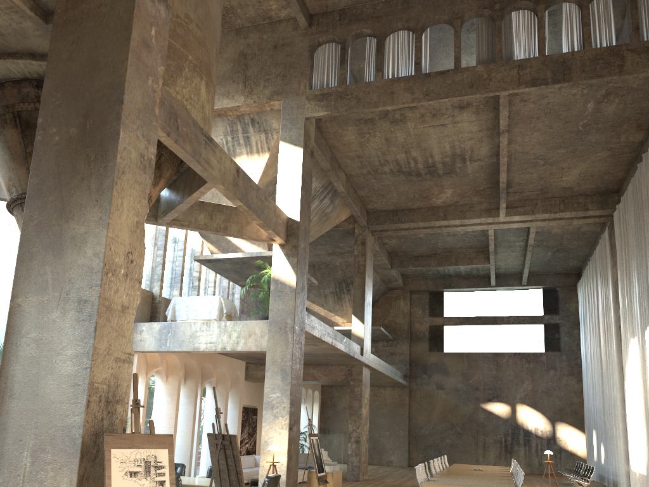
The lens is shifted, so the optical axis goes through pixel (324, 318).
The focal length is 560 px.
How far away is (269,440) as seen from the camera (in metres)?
11.8

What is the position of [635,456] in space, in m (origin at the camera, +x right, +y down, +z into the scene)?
(8.48, 3.77, 15.20)

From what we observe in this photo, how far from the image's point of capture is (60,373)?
5.28 metres

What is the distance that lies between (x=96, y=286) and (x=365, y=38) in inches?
594

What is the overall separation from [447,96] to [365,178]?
215 inches

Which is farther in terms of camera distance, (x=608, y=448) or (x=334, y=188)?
(x=608, y=448)

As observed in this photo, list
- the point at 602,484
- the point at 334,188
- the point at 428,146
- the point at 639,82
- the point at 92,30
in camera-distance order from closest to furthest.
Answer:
the point at 92,30 < the point at 639,82 < the point at 428,146 < the point at 334,188 < the point at 602,484

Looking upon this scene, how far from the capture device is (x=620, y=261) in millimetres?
16596

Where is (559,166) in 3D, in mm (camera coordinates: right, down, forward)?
(6787, -4402, 16098)

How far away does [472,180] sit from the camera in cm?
1721

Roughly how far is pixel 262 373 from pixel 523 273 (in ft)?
43.3

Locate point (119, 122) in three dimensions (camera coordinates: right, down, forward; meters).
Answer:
(-2.09, -2.00, 5.68)

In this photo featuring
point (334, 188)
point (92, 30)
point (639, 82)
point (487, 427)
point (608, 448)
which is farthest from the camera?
point (487, 427)

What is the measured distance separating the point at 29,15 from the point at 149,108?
6.76 ft

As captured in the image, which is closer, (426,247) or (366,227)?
(366,227)

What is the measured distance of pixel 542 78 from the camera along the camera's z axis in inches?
455

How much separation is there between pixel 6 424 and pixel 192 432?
11034 millimetres

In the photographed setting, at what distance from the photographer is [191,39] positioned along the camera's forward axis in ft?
29.3

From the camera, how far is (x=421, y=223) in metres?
19.5

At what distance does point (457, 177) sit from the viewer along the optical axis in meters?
17.0

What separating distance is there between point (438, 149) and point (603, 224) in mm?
8556

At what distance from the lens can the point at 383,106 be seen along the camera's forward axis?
12.5 m

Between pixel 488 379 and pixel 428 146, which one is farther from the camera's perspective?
pixel 488 379
